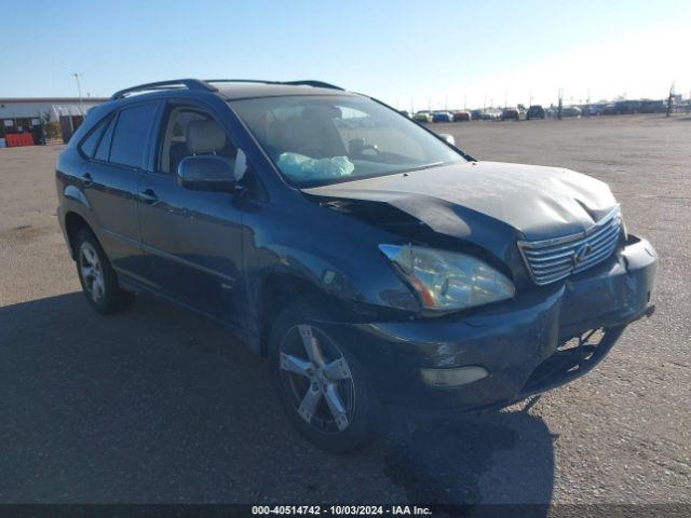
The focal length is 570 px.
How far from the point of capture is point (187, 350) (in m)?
4.27

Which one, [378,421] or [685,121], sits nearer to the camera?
[378,421]

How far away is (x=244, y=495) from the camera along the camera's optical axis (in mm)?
2648

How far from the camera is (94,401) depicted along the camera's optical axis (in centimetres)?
357

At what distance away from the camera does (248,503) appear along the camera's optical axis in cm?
260

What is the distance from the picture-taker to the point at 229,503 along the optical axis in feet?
8.52

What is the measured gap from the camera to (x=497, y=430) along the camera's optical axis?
3082 mm

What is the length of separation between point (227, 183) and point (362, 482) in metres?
1.74

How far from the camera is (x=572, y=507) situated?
2471mm

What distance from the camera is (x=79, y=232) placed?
529 centimetres

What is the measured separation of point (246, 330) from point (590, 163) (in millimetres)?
13627

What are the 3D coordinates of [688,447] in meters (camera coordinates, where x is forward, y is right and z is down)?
(2.82, 1.70, 0.93)

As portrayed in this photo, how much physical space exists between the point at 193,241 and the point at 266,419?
3.91 feet

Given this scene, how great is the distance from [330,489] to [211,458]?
684 mm

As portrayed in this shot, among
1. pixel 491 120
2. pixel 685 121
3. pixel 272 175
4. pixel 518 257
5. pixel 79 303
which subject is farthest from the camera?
pixel 491 120

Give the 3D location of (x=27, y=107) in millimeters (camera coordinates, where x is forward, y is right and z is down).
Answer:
(58375, -32572, -15540)

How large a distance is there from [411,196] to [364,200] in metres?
0.25

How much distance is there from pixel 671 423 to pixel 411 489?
1.48 meters

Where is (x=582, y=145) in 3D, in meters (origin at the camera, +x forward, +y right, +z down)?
(21.50, 8.94, -4.30)

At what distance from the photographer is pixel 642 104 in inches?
2741

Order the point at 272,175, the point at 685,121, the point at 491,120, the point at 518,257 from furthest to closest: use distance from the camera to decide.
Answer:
1. the point at 491,120
2. the point at 685,121
3. the point at 272,175
4. the point at 518,257

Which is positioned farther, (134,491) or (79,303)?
(79,303)
